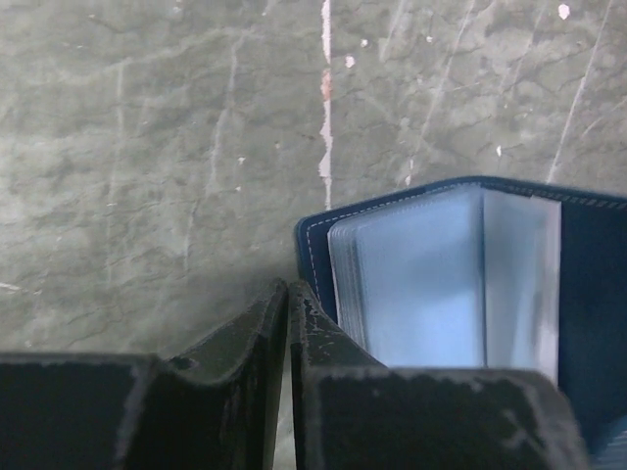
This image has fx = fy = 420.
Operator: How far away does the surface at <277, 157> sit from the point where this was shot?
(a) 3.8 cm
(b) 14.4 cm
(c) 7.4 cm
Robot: (b) 14.4 cm
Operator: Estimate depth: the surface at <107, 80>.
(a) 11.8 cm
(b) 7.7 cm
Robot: (a) 11.8 cm
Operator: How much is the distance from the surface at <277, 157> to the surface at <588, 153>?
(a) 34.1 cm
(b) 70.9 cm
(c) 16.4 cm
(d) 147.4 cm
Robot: (c) 16.4 cm
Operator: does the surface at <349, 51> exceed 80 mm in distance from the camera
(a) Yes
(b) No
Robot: (a) Yes
